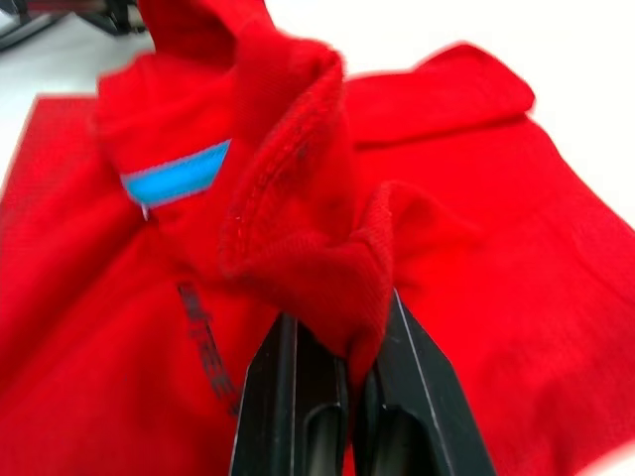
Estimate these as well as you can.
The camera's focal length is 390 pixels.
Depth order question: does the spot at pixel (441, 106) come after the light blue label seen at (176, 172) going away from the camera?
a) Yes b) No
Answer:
a)
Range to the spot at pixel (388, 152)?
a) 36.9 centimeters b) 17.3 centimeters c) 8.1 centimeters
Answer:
b)
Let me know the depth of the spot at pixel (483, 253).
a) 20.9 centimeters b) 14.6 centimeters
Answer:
b)
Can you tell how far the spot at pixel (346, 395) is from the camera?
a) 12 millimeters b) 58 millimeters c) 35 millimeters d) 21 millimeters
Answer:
b)
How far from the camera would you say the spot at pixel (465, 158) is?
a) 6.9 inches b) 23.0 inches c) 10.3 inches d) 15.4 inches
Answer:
a)
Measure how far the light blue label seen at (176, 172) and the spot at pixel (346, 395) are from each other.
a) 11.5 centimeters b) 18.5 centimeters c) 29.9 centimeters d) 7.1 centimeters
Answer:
a)
